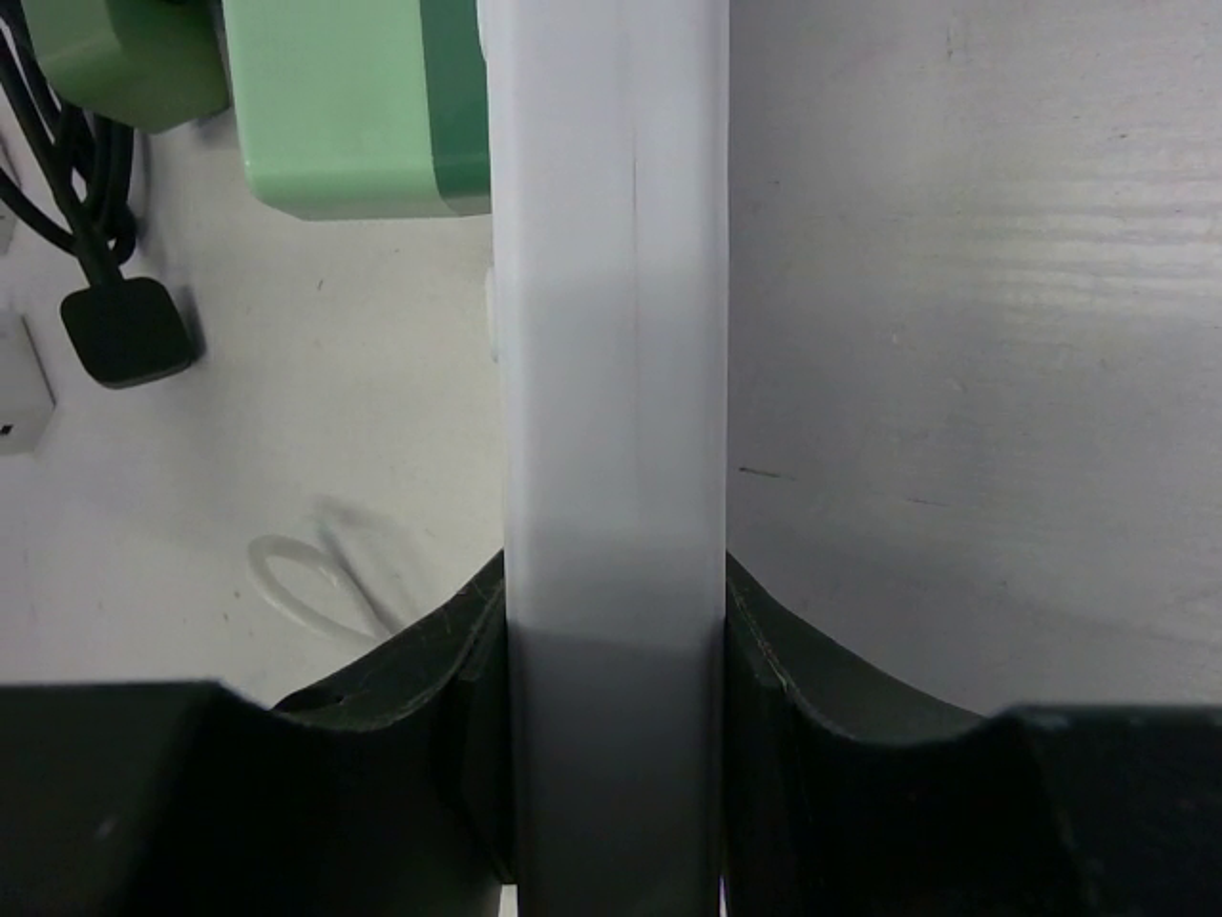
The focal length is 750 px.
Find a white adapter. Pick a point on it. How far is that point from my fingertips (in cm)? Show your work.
Where the fingertips would meet: at (619, 561), depth ≈ 14.9 cm
White adapter: at (27, 402), depth ≈ 36.7 cm
Ahead = object depth - fingertip depth = 36.7 - 14.9 = 21.8 cm
Right of the fingertips ≈ -29.5 cm
Down from the fingertips ≈ -5.2 cm
Distance = √(ahead² + right² + down²) = √(21.8² + (-29.5)² + (-5.2)²) = 37.0 cm
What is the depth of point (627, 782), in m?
0.102
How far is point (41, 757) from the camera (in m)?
0.032
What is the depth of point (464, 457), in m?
0.213
